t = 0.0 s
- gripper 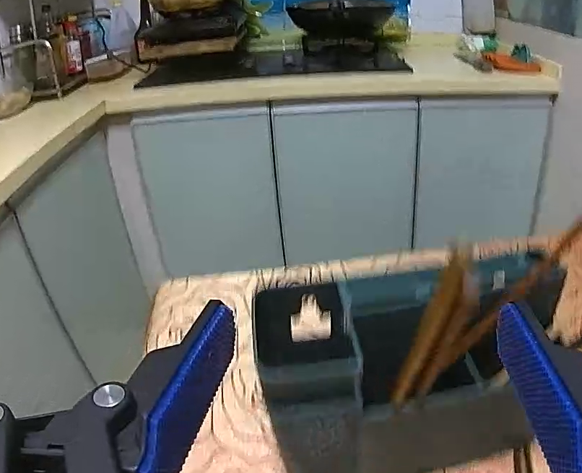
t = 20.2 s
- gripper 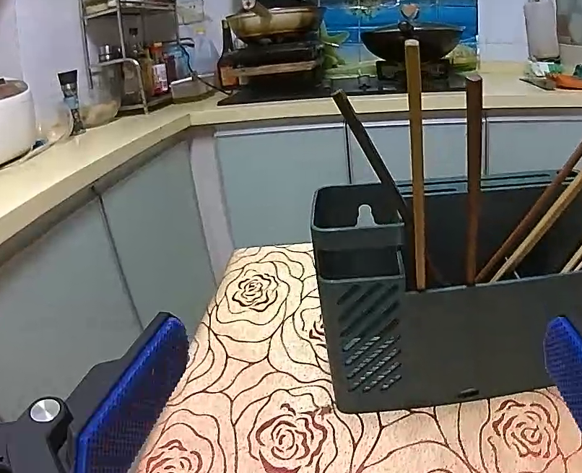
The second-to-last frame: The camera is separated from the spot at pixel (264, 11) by 1405 millimetres.
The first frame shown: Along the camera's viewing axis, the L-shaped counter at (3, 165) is 703 millimetres out.
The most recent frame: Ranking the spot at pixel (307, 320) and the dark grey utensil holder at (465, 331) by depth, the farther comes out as the spot at pixel (307, 320).
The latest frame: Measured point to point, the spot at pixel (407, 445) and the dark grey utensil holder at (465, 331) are 96 millimetres apart.
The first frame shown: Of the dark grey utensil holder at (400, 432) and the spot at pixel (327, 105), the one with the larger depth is the spot at pixel (327, 105).
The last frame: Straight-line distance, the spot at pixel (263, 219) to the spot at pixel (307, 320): 836 millimetres.
